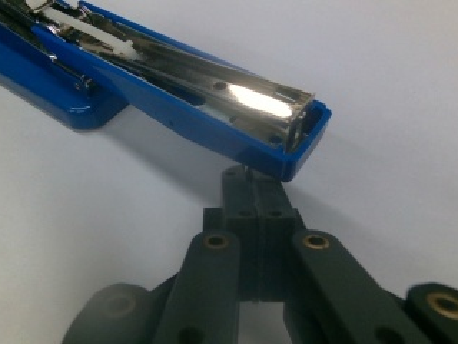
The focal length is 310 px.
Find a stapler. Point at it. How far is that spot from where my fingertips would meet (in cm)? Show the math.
Where the fingertips would meet: pixel (243, 189), depth ≈ 11.2 cm
Stapler: pixel (86, 63), depth ≈ 11.5 cm
Forward = object depth − fingertip depth = 11.5 − 11.2 = 0.3 cm
Right of the fingertips ≈ -5.8 cm
Down from the fingertips ≈ -4.6 cm
Distance = √(forward² + right² + down²) = √(0.3² + (-5.8)² + (-4.6)²) = 7.4 cm
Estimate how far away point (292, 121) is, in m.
0.086
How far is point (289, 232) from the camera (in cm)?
7.4
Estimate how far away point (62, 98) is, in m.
0.129
